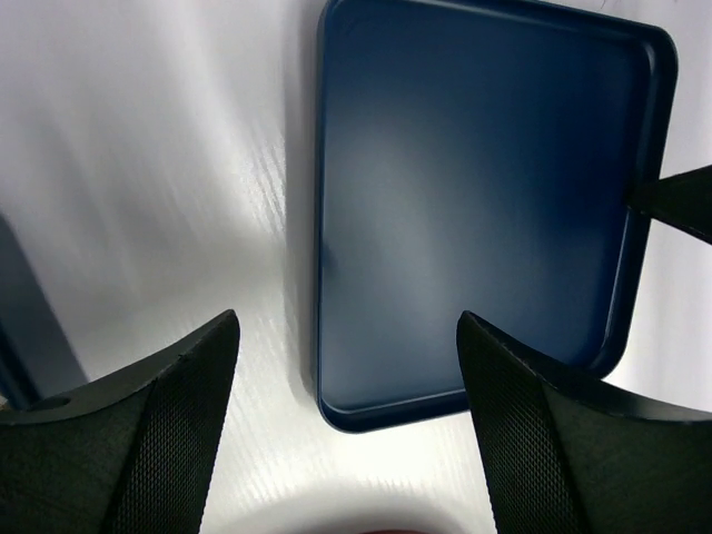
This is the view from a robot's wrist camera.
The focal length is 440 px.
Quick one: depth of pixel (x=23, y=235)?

14 cm

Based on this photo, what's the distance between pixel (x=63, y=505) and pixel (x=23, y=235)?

11 cm

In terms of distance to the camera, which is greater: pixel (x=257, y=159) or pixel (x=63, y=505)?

Pixel (x=257, y=159)

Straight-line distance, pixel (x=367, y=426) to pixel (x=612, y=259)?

17 cm

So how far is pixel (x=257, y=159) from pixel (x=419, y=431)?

17 cm

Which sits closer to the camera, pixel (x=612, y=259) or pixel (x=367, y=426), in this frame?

Pixel (x=367, y=426)

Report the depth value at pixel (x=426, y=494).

26 cm

